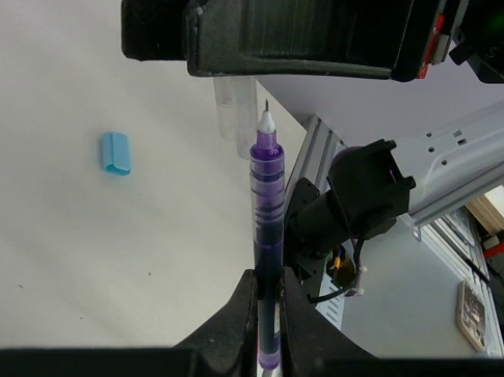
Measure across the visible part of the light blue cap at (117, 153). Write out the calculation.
Actual size ≈ 2.3 cm
Edges: (102, 153), (129, 153)
Size in pixels = 129 - 102 = 27 px
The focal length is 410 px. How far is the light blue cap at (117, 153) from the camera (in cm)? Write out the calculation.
Distance = focal length × actual size / size in pixels = 410 × 2.3 / 27 = 34.9 cm
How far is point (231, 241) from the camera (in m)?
0.427
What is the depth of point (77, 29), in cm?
42.3
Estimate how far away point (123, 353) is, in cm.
3.5
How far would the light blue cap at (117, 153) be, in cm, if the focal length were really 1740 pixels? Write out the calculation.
Distance = focal length × actual size / size in pixels = 1740 × 2.3 / 27 = 148.2 cm
